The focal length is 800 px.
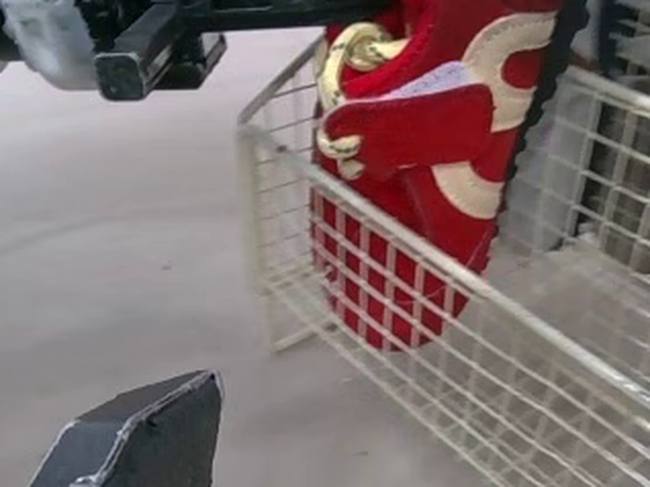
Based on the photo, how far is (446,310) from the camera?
27.1 cm

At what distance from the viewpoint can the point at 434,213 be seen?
25.4cm

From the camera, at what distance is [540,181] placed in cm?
28.7

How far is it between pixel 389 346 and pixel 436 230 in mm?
58

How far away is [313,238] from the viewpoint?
287mm

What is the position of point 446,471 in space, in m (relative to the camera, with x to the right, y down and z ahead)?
(0.044, 0.083, 0.285)

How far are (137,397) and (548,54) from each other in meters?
0.183

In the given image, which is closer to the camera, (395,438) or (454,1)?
(454,1)

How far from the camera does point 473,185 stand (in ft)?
0.828

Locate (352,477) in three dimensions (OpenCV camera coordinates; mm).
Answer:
(10, 84, 285)

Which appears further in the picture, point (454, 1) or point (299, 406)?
point (299, 406)

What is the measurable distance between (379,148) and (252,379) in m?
0.129

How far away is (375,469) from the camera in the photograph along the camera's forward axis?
11.30 inches

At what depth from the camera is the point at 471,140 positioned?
24.2 centimetres

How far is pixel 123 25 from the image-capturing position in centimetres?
24.7

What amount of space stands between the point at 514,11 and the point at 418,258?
0.257ft

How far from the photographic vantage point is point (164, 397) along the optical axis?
89 mm

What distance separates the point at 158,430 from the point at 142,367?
259 mm

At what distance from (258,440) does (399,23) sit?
159 millimetres

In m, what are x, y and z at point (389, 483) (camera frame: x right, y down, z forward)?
(0.023, 0.086, 0.281)
